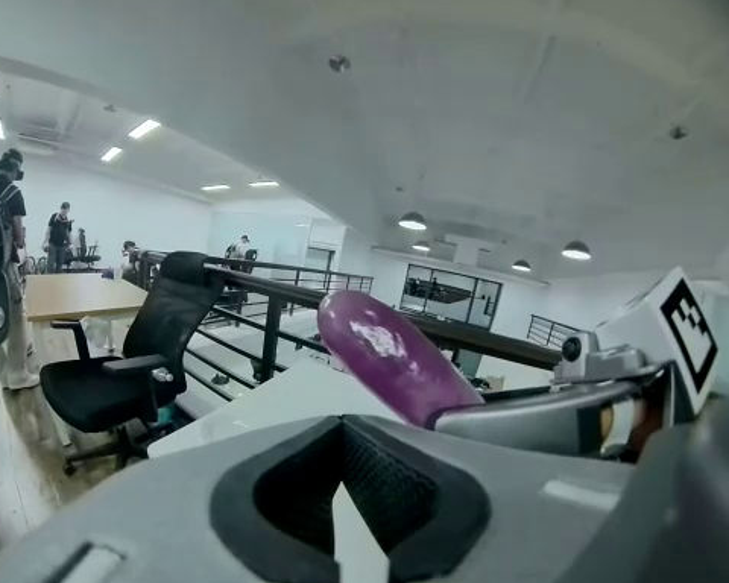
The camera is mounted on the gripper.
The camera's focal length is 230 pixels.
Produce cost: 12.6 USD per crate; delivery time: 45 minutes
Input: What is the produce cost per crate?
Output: 12.6 USD
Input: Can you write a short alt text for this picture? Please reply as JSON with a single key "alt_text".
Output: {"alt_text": "Wide-angle view from a gripper in a bright office, with a shiny purple object up close, a black office chair, and people in the background."}
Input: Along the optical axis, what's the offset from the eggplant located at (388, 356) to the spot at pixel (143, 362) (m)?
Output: 0.45
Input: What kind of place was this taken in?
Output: A bright indoor office or workspace
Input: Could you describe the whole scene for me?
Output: A wide-angle camera looks past a grey and black gripper toward a glossy, rounded purple object, with a black-and-white square marker off to the right. Behind it are a black office chair, a wooden-topped table and dark metal railings. A few people are in the background of the white-walled room, under ceiling lights.
